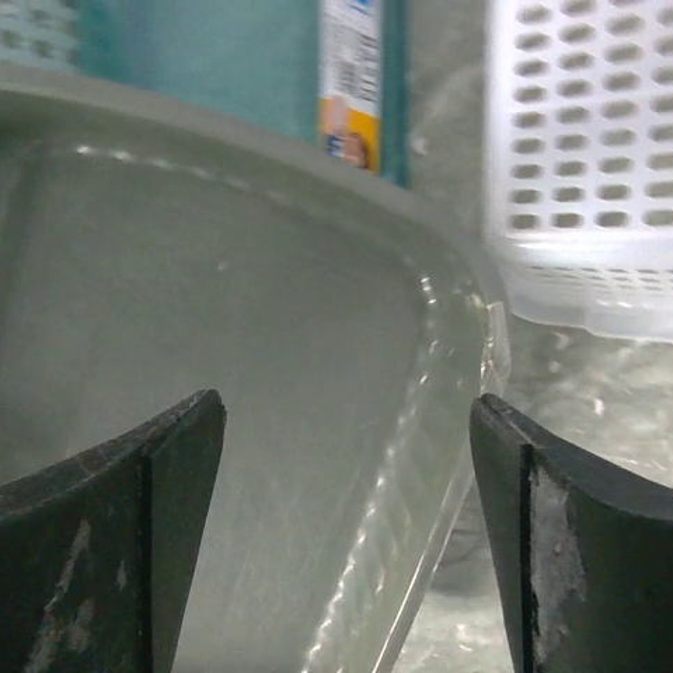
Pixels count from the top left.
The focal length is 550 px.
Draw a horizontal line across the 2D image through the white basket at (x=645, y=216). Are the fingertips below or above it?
below

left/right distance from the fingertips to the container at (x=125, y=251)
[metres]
0.110 m to the left

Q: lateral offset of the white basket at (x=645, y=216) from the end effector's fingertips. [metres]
0.103 m to the right

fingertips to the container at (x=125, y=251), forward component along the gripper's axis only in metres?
0.109 m

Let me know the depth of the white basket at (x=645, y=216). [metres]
0.198 m

